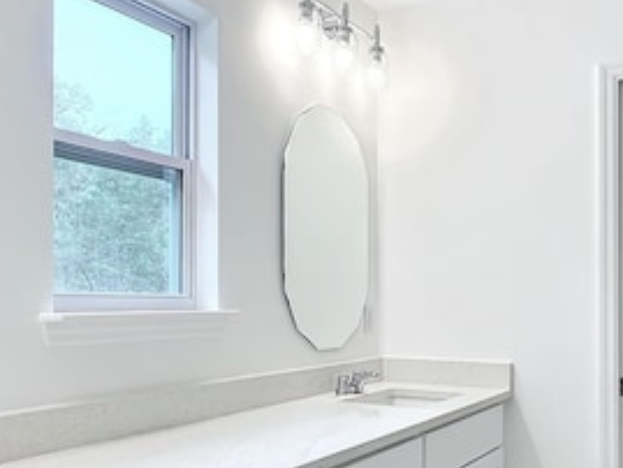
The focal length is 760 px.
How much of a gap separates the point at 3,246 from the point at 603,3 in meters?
2.17

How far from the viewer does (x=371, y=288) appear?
303 cm

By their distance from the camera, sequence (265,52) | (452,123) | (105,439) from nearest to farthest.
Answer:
(105,439), (265,52), (452,123)

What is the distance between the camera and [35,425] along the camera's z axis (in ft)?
5.44

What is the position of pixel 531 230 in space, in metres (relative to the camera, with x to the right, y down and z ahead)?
(0.83, -0.01, 2.78)

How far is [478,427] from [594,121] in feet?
3.79

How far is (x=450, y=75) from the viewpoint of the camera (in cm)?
301

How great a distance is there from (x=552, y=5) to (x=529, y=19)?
9 centimetres

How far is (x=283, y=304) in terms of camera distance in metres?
2.54

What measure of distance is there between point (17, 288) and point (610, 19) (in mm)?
2162

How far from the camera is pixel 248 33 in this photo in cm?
246

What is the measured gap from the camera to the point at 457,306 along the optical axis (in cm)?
292

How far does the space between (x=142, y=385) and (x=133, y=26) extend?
996 millimetres

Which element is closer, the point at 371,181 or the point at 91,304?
the point at 91,304

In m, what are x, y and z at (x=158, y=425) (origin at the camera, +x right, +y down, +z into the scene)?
(-0.39, 0.50, 1.96)

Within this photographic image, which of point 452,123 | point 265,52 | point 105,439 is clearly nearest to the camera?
point 105,439

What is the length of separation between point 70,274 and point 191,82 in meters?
0.74

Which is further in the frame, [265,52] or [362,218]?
[362,218]

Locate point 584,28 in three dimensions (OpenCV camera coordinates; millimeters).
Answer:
(992, -734, 2735)

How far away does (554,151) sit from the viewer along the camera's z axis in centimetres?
275

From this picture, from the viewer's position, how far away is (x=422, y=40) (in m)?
3.10

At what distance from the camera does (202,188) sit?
2.30 m

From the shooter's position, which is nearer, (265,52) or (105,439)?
(105,439)
